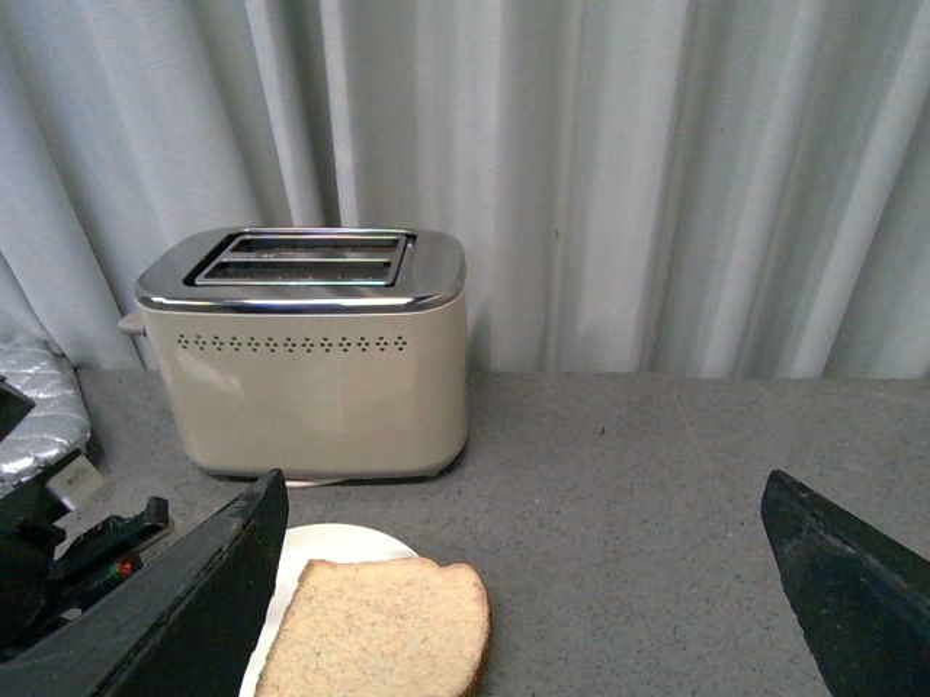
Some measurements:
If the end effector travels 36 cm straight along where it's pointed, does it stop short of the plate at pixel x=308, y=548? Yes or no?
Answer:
No
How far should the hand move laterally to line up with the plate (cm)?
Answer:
Left: 12.7 cm
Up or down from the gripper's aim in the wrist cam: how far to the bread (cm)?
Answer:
Down: 25.9 cm
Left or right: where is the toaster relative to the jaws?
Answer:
Left
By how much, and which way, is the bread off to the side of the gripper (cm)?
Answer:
Left: 6.1 cm
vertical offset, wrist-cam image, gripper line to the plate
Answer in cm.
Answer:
Down: 27.4 cm
